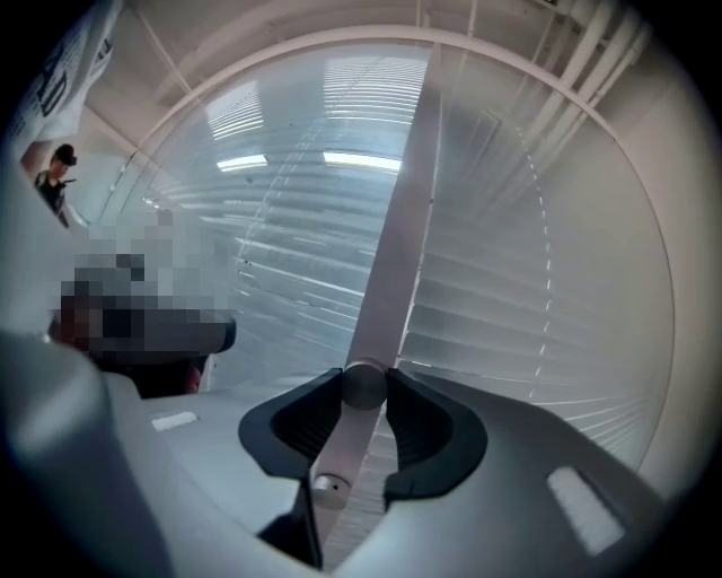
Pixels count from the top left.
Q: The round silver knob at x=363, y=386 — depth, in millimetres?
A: 97
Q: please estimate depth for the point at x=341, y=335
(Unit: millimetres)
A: 153
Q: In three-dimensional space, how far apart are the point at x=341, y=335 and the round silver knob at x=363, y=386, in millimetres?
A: 62
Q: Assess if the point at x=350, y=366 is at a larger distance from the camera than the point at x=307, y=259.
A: no
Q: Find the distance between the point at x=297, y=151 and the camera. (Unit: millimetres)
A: 199
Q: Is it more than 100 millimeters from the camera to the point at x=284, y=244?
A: yes
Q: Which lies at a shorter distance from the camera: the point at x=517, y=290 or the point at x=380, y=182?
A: point at x=517, y=290
